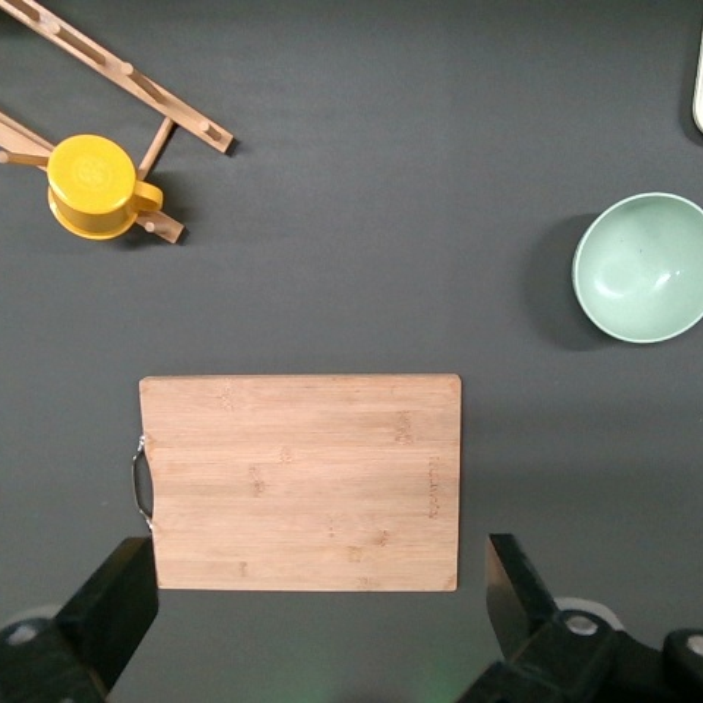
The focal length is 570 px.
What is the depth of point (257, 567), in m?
0.624
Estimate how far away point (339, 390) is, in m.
0.583
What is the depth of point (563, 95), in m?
0.542
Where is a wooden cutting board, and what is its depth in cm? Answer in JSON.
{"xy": [298, 482], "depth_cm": 60.4}
